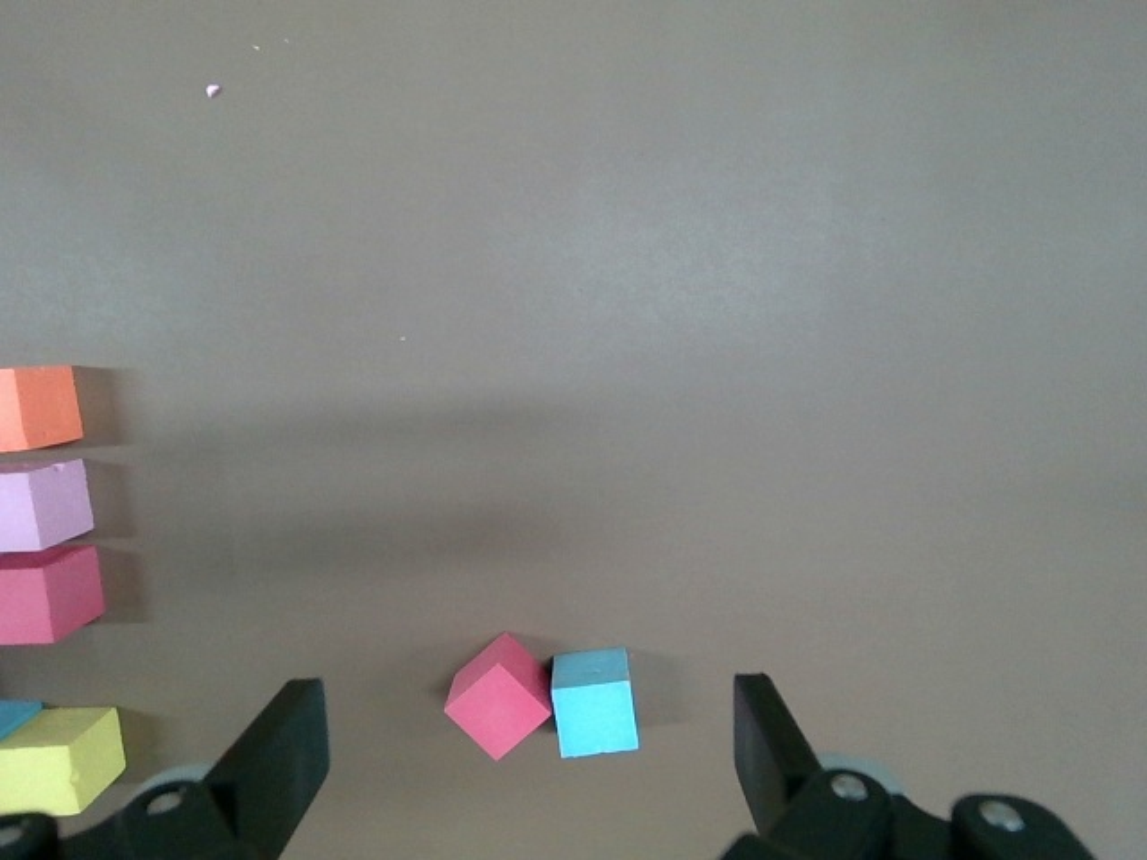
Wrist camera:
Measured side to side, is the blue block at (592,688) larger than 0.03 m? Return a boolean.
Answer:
true
